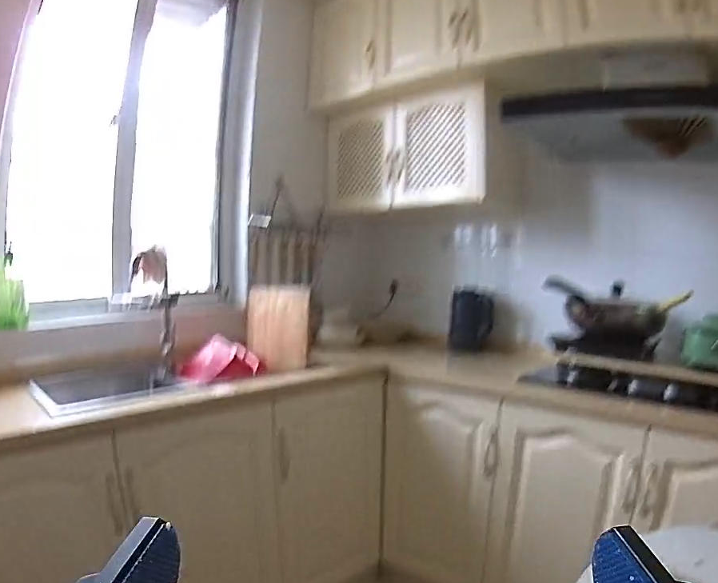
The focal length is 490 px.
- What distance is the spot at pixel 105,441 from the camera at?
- ~100.3 centimetres
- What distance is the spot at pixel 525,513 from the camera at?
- ~134.2 centimetres
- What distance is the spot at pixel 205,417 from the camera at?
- ~120.3 centimetres
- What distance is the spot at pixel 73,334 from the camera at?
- ~144.8 centimetres
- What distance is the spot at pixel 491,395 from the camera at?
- ~144.1 centimetres
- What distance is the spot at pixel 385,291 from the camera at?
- ~247.6 centimetres
